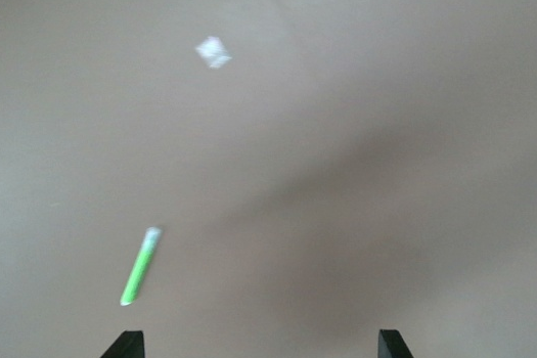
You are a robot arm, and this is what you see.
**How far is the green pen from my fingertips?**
43.0 centimetres.

